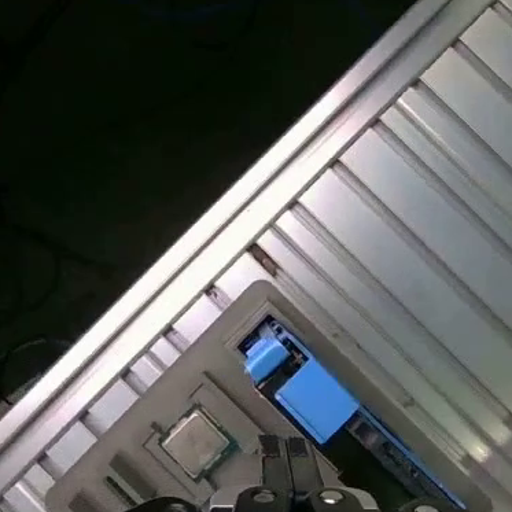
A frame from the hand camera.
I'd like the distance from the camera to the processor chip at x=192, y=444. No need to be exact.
34 cm
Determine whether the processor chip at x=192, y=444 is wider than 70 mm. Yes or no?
no
